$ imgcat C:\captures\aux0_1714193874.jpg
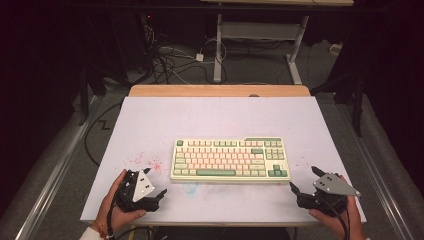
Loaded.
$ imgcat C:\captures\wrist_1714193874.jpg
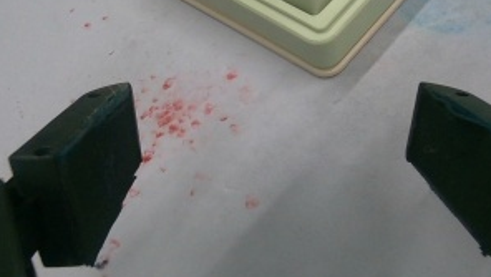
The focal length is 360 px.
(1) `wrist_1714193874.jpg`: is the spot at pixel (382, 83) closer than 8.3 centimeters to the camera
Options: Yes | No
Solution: No
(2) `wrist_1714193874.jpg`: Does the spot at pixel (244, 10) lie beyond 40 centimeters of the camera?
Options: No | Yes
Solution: No
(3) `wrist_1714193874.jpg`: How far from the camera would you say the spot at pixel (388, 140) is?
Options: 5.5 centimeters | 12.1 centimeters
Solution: 12.1 centimeters
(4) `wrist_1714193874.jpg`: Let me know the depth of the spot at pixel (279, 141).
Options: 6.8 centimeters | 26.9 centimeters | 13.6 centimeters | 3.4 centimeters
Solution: 13.6 centimeters
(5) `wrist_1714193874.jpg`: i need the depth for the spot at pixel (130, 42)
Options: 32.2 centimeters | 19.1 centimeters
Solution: 19.1 centimeters
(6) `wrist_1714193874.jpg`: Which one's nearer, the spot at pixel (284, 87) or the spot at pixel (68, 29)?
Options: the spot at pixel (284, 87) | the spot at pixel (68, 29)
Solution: the spot at pixel (284, 87)
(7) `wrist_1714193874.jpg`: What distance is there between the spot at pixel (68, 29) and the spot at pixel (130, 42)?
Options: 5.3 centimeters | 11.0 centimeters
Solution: 5.3 centimeters
